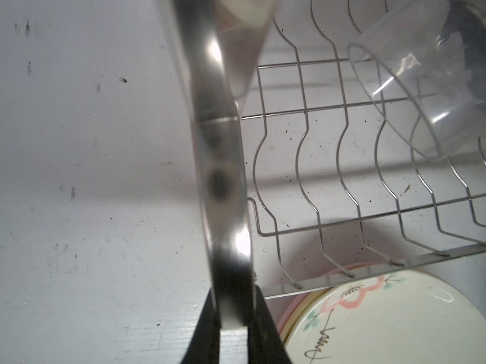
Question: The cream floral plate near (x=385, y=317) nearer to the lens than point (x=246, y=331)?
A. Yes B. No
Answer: B. No

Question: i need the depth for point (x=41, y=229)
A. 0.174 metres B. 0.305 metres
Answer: A. 0.174 metres

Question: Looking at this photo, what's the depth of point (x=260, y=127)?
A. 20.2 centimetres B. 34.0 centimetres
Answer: A. 20.2 centimetres

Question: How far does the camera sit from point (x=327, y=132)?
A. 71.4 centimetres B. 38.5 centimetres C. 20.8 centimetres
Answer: C. 20.8 centimetres

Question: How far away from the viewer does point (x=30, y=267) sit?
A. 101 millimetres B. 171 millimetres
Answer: B. 171 millimetres

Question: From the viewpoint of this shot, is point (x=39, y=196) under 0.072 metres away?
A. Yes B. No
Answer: B. No

